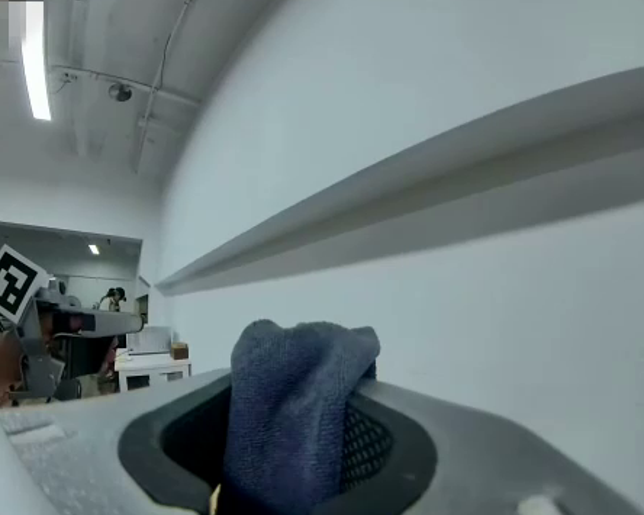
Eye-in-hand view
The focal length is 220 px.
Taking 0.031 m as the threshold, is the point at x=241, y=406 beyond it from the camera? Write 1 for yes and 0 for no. 1
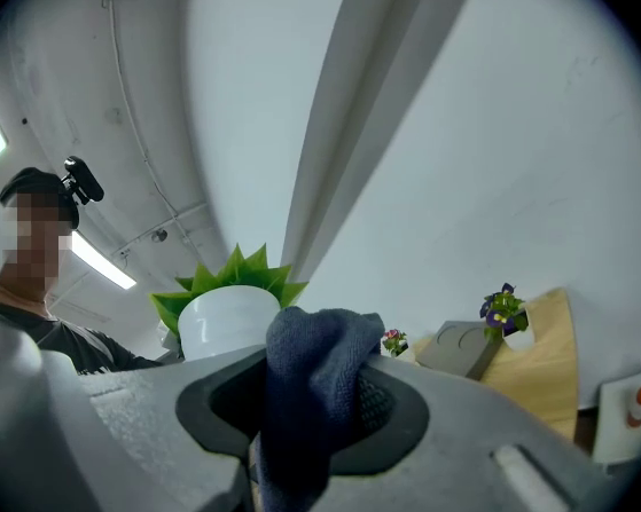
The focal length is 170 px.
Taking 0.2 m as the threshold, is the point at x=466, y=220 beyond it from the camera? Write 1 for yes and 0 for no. 1
